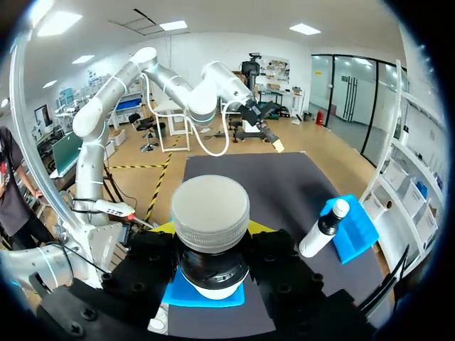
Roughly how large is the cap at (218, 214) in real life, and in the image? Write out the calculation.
Real size ~ 4.0 cm
Edge pixels: (171, 214), (249, 214)
Size in the image = 249 - 171 = 78 px
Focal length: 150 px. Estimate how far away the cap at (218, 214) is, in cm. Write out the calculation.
Distance from the camera = focal length * real size / size in the image = 150 * 4.0 / 78 = 7.7 cm
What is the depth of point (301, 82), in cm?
377.9
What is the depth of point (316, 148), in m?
2.495
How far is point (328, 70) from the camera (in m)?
2.870
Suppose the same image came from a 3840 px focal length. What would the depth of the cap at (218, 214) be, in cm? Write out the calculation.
Distance from the camera = focal length * real size / size in the image = 3840 * 4.0 / 78 = 196.9 cm
